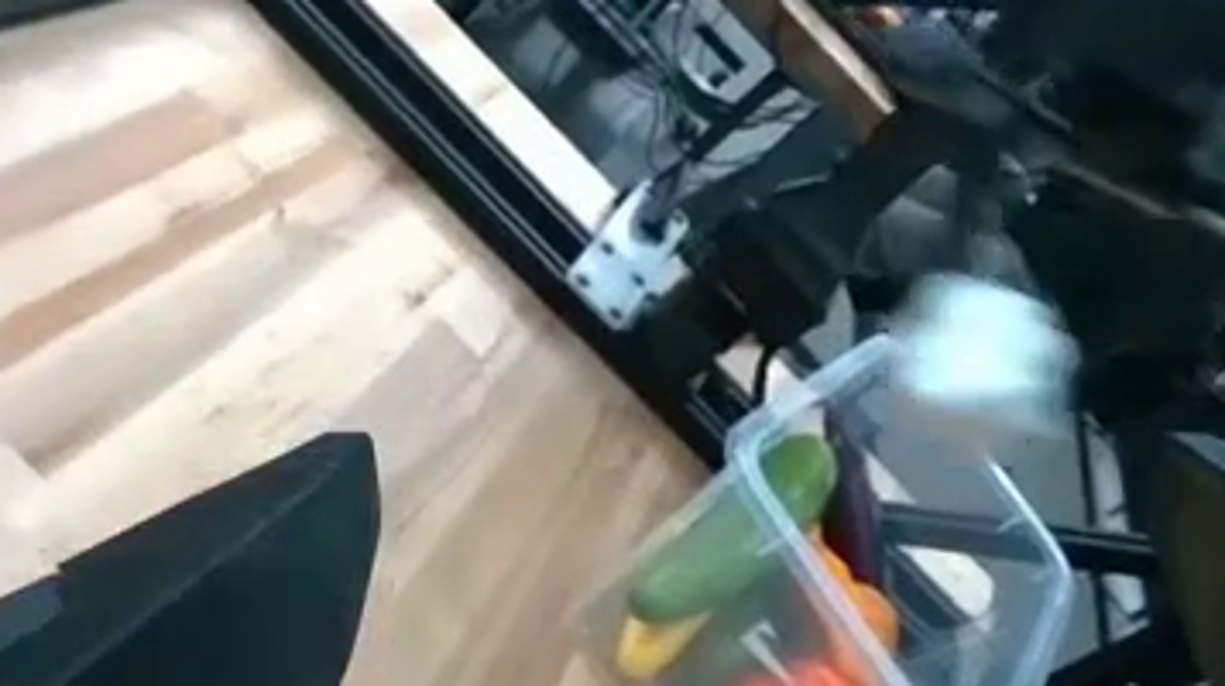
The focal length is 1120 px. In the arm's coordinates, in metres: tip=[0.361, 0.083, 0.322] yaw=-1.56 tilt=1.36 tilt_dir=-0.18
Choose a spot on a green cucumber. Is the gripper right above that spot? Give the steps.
Green cucumber: at (705, 564)
Spot straight below the gripper: below the picture
Gap right in the picture ~ 0.209 m
Gap up in the picture ~ 0.257 m
Picture right, in the arm's axes = (cos(yaw), sin(yaw)) = (cos(-1.56), sin(-1.56)) = (0.011, -1.000)
Picture up, in the arm's axes = (-sin(yaw), cos(yaw)) = (1.000, 0.011)
Move = gap right * picture right + gap up * picture up = 0.209 * (0.011, -1.000) + 0.257 * (1.000, 0.011) = (0.259, -0.206) m
Goal = tip + move = (0.361, 0.083) + (0.259, -0.206) = (0.620, -0.123) m
Length of the move = sqrt(0.259**2 + (-0.206)**2) = 0.331 m
Lined up (within 0.02 m)? 0.331 >= 0.02, so no
